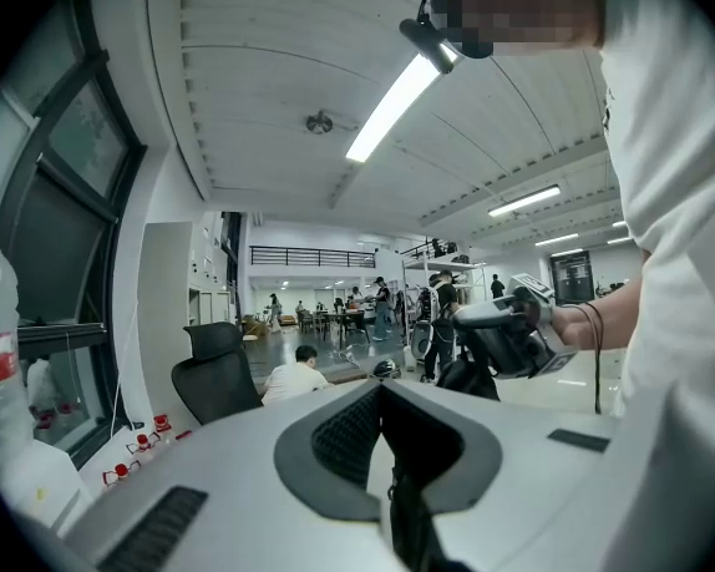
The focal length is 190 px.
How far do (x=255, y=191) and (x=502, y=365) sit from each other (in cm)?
313.0

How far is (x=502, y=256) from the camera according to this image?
14.669 feet

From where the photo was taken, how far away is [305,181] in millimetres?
2373

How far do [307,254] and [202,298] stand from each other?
3965mm

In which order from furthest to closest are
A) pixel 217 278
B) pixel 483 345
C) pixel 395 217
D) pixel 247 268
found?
1. pixel 247 268
2. pixel 395 217
3. pixel 217 278
4. pixel 483 345

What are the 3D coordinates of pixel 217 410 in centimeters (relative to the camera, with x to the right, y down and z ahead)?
(-64.4, 55.5, 65.7)

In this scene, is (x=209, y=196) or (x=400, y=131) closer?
(x=400, y=131)

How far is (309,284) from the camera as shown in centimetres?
556.9

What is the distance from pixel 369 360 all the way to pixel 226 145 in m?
3.576

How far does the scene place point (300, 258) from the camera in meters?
5.138

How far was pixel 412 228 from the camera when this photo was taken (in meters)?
3.636

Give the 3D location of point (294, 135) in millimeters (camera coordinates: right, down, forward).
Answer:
(-653, -1505, 1565)

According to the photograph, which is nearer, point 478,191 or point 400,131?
point 400,131

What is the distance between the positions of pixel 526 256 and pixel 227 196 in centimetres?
675.9

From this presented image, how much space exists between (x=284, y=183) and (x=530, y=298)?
9.446 ft

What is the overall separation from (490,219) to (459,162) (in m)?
2.331

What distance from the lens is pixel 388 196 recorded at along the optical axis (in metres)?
2.829

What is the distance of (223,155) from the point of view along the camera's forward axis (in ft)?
5.351

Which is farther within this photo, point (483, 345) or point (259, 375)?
point (259, 375)

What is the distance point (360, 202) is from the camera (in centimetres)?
299.5

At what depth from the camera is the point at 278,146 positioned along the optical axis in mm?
1680

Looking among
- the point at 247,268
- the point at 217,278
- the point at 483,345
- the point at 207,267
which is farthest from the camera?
the point at 247,268

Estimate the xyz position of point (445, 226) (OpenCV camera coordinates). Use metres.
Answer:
(1.958, -1.361, 3.862)
